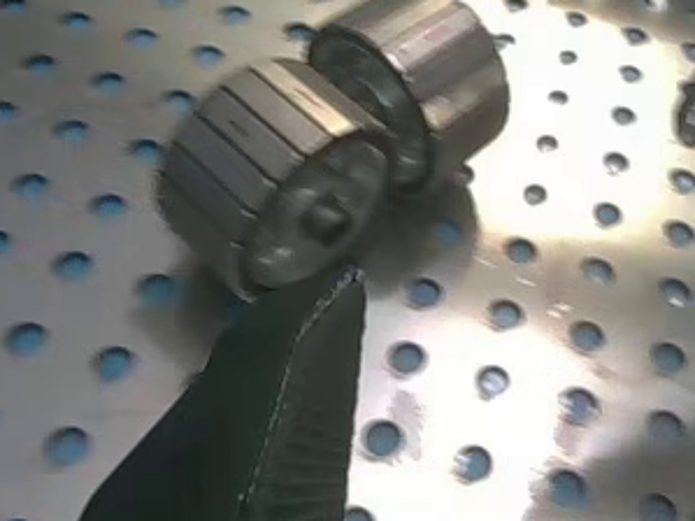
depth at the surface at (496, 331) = 0.159 meters
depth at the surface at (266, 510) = 0.069 meters
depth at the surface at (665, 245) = 0.172 meters
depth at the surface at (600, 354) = 0.156 meters
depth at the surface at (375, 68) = 0.156 meters
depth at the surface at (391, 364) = 0.154 meters
